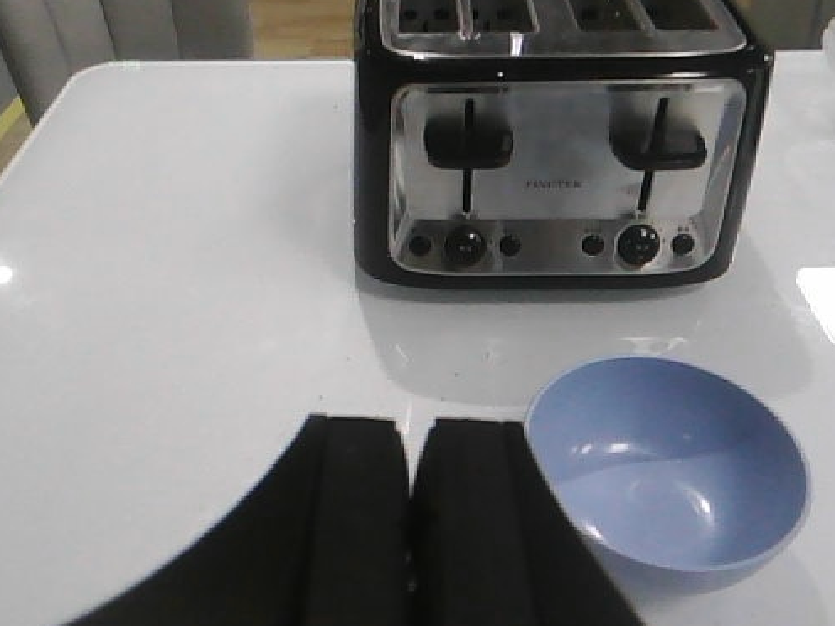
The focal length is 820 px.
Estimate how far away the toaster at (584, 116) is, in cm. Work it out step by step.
Physical size ≈ 24.4 cm
Edges: (356, 116), (761, 116)
Apparent size = 761 − 356 = 405 px
Distance from the camera = focal length × physical size ÷ apparent size = 820 × 24.4 ÷ 405 = 49.4 cm
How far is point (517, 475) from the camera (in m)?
0.102
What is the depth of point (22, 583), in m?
0.412
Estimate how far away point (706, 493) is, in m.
0.440
